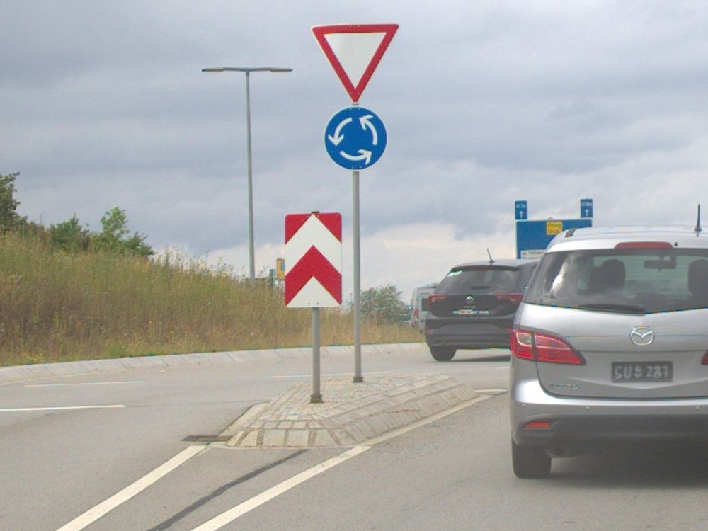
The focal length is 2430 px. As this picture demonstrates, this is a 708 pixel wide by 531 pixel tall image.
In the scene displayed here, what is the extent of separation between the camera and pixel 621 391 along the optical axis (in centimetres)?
1436

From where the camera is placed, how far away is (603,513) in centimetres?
1398

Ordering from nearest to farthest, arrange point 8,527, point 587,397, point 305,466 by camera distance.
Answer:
1. point 8,527
2. point 587,397
3. point 305,466

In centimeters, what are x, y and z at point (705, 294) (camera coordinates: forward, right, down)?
(1424, 207, 17)

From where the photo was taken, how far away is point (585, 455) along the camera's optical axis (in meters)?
14.3

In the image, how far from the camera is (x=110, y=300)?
44.7 metres

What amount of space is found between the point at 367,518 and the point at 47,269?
103ft

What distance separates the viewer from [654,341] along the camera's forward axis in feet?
46.7

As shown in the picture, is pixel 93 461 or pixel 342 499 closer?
pixel 342 499

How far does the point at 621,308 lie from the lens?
562 inches

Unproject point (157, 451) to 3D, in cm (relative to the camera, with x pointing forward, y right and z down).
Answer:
(1841, -148, 140)

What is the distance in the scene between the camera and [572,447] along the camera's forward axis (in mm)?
14345

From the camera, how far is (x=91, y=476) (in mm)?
16503

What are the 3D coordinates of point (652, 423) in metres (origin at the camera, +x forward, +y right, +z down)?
(14.17, 1.75, 0.92)

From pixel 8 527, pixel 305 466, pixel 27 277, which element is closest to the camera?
pixel 8 527

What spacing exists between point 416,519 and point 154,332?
29609mm

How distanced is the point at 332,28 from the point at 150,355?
15.1 metres

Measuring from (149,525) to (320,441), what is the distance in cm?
450

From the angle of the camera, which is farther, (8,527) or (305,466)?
(305,466)

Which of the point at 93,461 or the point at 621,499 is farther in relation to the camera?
the point at 93,461

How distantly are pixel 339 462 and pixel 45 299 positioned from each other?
26300mm

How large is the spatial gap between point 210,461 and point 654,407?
450 centimetres

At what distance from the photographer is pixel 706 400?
46.6 ft
